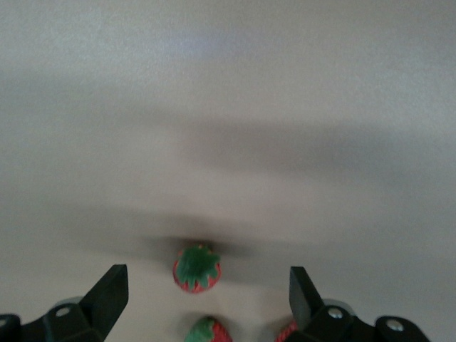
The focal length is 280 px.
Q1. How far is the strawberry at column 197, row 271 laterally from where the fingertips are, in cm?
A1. 0.9 centimeters to the left

